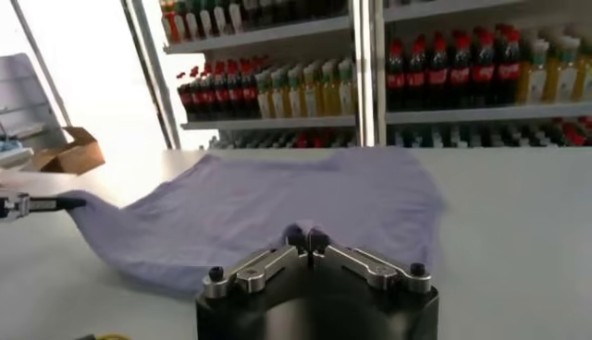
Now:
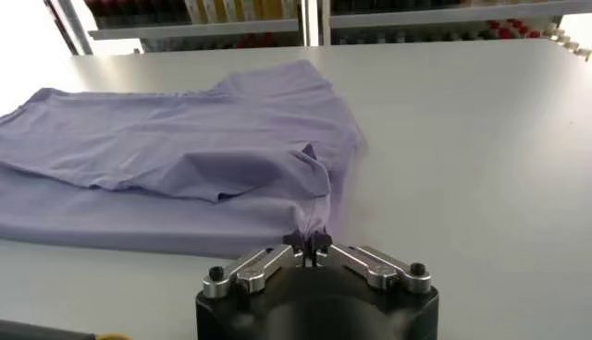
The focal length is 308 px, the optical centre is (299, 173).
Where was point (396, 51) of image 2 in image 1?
[447, 156]
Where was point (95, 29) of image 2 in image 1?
[185, 122]
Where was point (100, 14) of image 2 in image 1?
[191, 111]
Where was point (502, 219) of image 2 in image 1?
out of view
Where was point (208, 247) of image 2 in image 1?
out of view
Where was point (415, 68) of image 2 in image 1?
[466, 175]
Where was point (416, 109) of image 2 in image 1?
[467, 220]
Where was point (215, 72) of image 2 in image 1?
[280, 171]
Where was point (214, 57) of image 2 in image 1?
[280, 156]
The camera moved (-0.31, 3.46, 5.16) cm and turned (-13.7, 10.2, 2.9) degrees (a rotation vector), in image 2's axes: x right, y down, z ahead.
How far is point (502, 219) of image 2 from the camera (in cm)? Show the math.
Same point in image 1: out of view, so can't triangulate
Estimated depth ≈ 26.5 cm
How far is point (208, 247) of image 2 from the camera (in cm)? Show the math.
Same point in image 1: out of view, so can't triangulate
Estimated depth ≈ 26.8 cm
